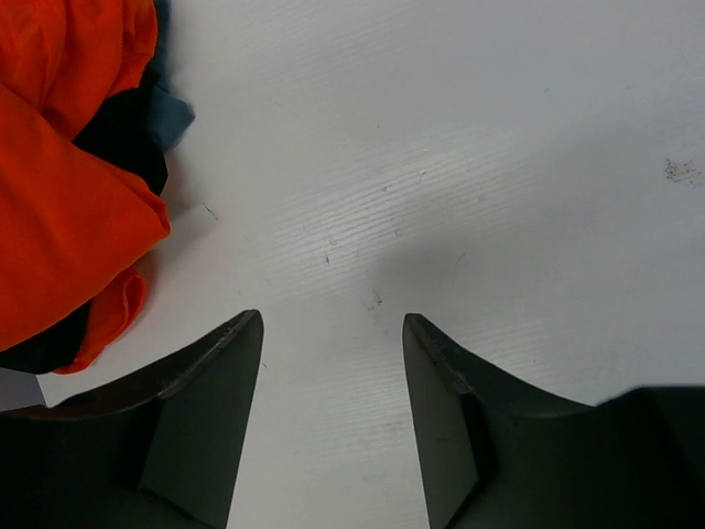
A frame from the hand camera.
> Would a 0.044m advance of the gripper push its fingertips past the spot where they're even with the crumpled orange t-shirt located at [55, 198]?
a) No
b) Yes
a
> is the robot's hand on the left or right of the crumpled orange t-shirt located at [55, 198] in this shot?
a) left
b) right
b
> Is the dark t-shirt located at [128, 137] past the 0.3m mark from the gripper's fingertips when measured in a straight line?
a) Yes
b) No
b
